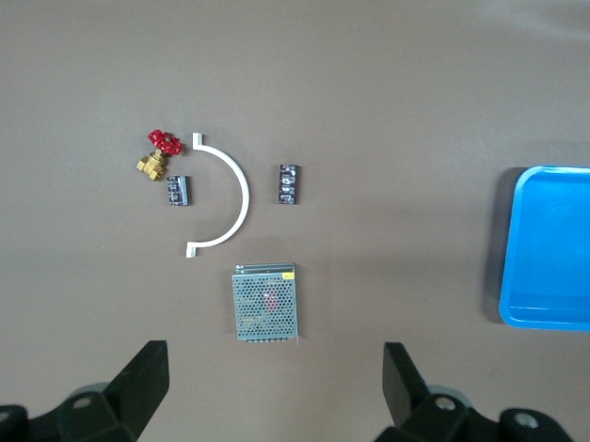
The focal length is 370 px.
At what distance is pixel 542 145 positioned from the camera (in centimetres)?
57.9

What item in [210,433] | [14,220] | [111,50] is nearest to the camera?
[111,50]

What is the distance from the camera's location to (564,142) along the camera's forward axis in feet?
1.896

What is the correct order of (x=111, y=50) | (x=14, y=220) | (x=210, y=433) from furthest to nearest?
(x=210, y=433), (x=14, y=220), (x=111, y=50)

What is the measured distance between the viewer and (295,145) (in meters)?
0.586

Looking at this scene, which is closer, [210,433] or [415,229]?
[415,229]

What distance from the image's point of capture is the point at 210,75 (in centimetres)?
57.3

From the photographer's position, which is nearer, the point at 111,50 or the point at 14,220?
the point at 111,50

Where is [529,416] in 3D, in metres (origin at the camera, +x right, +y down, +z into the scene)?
(0.062, 0.052, 0.095)

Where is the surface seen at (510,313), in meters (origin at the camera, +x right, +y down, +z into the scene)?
(0.354, 0.152, 0.589)

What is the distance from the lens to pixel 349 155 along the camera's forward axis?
0.586 m

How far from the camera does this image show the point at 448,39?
1.836 feet

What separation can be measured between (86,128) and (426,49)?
0.554 meters

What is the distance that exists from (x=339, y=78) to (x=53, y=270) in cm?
57.3

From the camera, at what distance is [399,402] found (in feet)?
0.413

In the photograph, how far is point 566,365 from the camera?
62.9 centimetres

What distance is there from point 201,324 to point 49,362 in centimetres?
28.4

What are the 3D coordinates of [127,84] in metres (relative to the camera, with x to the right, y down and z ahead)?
(-0.265, -0.216, 0.577)

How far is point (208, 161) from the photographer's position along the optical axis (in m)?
0.591

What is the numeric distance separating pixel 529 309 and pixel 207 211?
0.565 metres

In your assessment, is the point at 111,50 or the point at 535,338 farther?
the point at 535,338

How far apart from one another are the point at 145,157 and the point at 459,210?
512 millimetres

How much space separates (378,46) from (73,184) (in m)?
0.538
